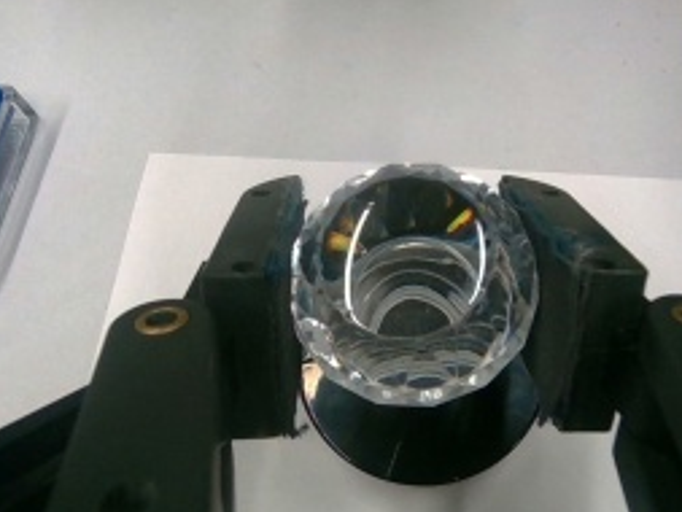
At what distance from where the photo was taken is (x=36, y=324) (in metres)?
0.152

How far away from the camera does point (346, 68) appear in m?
0.170

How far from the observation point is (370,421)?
0.104 m

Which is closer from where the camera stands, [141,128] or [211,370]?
[211,370]

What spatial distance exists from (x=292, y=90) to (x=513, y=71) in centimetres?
6.3

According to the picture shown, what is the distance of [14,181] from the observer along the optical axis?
16.9 centimetres

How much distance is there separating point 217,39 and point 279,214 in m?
0.105

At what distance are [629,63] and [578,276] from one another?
0.361 feet

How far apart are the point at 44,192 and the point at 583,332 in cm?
14.8

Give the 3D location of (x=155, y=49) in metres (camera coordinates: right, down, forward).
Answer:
(-0.056, -0.062, 0.181)

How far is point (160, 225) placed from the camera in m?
0.158

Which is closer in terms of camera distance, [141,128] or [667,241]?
[667,241]

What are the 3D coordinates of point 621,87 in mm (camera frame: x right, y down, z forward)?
(77, -46, 157)

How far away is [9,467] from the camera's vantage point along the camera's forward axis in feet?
0.226

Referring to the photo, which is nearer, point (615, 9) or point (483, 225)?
point (483, 225)

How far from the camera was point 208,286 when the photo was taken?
0.081 meters

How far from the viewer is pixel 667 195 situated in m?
0.142
